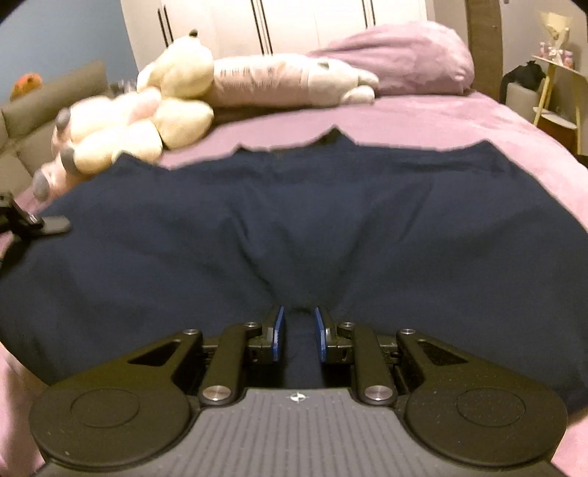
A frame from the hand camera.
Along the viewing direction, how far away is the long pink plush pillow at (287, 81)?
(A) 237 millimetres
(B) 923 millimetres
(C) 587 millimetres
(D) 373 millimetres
C
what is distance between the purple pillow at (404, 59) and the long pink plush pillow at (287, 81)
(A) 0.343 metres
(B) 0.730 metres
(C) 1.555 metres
A
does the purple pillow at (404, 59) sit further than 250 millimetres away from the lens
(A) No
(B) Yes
B
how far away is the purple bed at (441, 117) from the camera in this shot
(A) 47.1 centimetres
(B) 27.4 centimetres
A
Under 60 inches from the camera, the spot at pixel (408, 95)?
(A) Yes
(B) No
A
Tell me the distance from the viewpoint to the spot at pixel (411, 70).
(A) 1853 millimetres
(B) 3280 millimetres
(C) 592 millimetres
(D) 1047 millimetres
C
